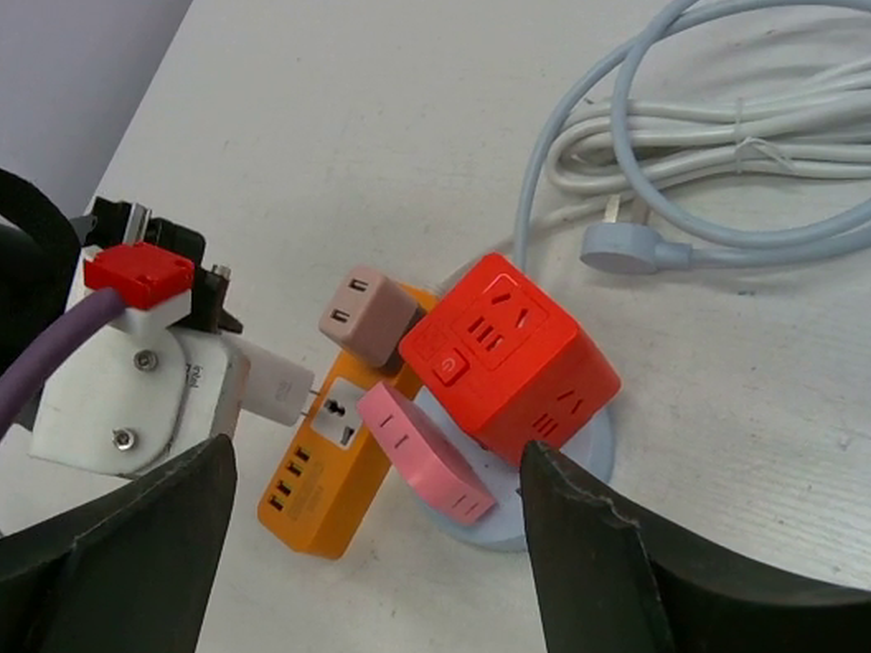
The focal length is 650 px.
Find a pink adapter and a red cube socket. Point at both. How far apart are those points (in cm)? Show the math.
Pink adapter: pixel (419, 449), depth ≈ 25.7 cm
Red cube socket: pixel (510, 365), depth ≈ 24.4 cm
Gap in the image plane ≈ 4.7 cm
Depth gap = 25.7 − 24.4 = 1.3 cm
Straight-line distance = √(gap in the image plane² + depth gap²) = √(4.7² + 1.3²) = 4.9 cm
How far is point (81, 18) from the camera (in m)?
0.713
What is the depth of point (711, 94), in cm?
33.3
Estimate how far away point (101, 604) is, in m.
0.086
